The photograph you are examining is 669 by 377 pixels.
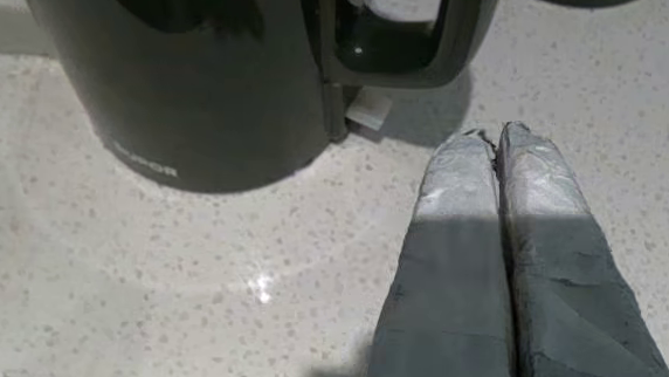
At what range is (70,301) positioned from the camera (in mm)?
367

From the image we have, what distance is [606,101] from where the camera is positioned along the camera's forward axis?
16.21 inches

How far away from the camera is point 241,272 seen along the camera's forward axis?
1.226ft

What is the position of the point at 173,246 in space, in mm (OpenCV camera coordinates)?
(-76, 28, 378)

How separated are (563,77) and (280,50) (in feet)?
0.640

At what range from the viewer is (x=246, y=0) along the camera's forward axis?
0.256m

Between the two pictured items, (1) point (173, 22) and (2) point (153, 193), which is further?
(2) point (153, 193)

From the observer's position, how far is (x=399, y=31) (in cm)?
31.4

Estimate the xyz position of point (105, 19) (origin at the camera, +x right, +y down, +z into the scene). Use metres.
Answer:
(-0.075, -0.056, 0.262)

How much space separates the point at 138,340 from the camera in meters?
0.361

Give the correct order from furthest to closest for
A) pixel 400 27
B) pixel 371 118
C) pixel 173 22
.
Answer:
1. pixel 371 118
2. pixel 400 27
3. pixel 173 22

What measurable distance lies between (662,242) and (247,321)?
0.705ft

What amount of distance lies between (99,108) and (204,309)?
10.3cm

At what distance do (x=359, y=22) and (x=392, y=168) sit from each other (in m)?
0.101

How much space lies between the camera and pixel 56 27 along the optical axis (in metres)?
0.286

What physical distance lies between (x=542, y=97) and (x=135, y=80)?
0.727 feet

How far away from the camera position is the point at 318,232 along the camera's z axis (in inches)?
15.04

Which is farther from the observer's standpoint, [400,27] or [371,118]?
[371,118]

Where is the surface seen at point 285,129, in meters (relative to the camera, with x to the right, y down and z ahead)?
(-0.021, -0.027, 0.346)

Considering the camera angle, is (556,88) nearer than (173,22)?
No

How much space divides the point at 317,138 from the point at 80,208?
120 millimetres

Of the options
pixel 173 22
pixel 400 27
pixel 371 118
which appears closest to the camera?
pixel 173 22

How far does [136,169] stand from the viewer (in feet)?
1.270
